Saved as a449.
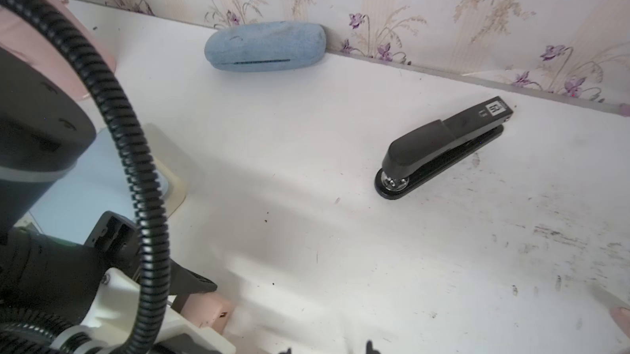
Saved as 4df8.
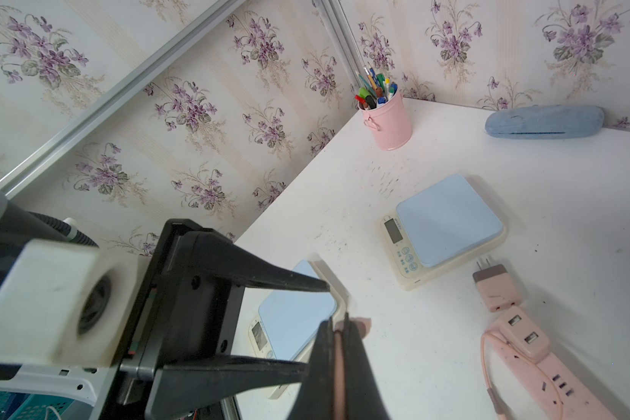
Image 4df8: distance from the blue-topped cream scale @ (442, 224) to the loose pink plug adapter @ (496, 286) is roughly eleven centimetres
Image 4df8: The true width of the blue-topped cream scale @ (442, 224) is seventeen centimetres.
